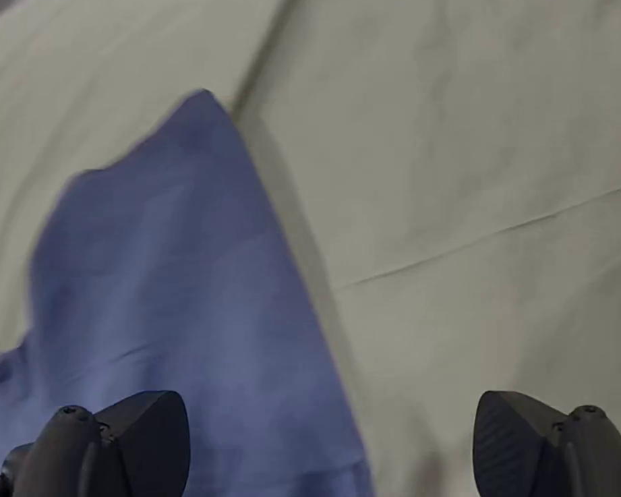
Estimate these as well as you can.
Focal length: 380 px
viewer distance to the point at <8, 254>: 225 mm
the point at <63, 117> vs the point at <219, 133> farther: The point at <63, 117>
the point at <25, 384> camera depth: 178 mm
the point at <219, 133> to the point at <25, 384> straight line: 190 mm
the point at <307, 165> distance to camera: 209 mm
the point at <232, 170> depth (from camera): 202 mm
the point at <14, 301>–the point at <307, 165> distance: 213 mm
